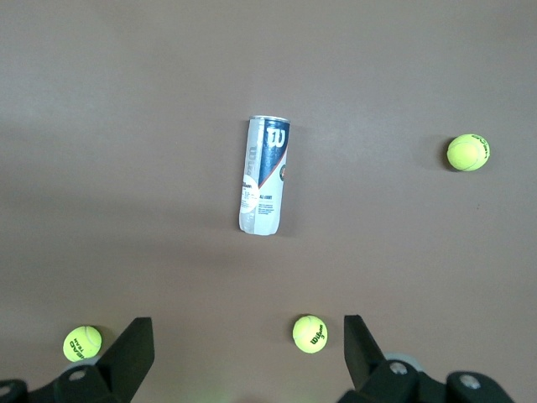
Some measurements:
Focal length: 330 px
Input: Work out how far the can is from the camera's viewpoint.
Output: 0.561 m.
Input: Work out how far the tennis ball @ (468, 151) is from the camera's viewpoint.
Output: 0.570 m.
Input: What would a ruler say the can is, lengthwise?
Output: 0.208 m.
Input: Give your best guess for how wide the can is.
Output: 0.070 m.
